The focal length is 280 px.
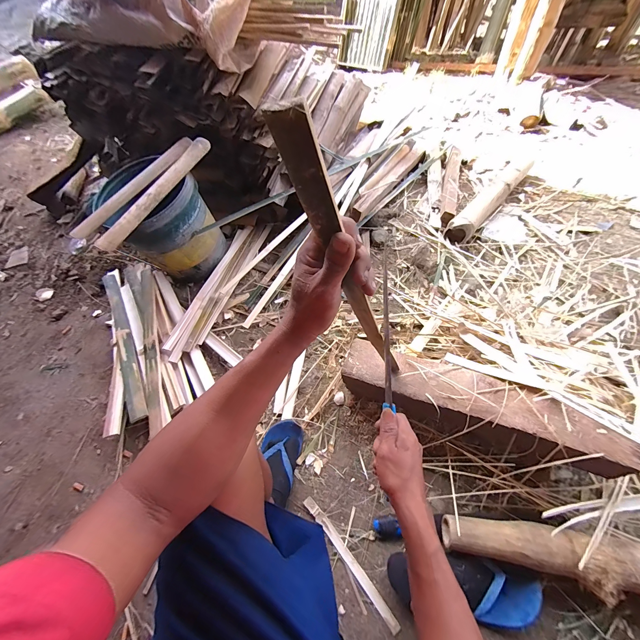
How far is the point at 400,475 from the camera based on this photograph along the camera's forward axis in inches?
14.27

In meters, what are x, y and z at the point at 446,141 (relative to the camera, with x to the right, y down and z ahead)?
(0.646, -0.909, 1.436)

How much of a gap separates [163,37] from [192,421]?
1.178m

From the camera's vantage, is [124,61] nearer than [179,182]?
No

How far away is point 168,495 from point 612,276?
1.407 meters

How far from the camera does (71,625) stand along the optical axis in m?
0.169

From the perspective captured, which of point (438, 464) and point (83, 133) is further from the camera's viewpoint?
point (83, 133)

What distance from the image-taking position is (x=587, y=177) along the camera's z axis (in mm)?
1311

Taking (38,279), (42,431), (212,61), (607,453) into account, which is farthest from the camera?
(38,279)

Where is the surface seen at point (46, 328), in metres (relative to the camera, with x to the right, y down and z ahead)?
(-0.961, 0.028, 0.991)

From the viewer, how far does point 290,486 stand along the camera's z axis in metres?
0.676

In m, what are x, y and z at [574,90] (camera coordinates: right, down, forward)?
(1.573, -1.420, 1.740)

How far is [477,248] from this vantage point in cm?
105.4

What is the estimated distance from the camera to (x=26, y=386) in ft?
2.817

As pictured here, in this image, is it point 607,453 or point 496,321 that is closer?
point 607,453

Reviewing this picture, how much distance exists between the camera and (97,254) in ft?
3.907

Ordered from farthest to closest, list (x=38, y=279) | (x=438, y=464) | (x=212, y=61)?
(x=38, y=279) → (x=212, y=61) → (x=438, y=464)

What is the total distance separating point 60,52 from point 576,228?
1983 mm

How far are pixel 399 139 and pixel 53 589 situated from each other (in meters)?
1.580

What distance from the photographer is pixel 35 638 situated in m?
0.158

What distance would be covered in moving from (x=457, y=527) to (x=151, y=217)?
1.045m

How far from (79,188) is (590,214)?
2283 millimetres

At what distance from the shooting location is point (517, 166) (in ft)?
4.353
